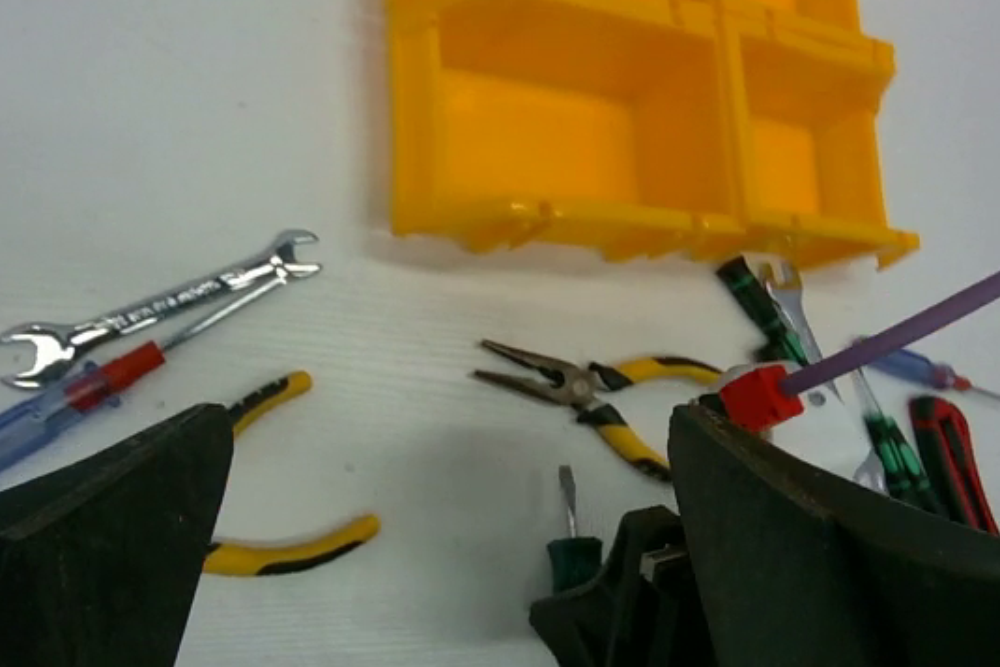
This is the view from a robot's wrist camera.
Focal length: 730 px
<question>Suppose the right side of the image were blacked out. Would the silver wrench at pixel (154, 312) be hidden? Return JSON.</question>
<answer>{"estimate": "no"}</answer>
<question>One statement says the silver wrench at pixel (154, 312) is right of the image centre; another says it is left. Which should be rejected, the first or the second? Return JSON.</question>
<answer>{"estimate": "the first"}</answer>
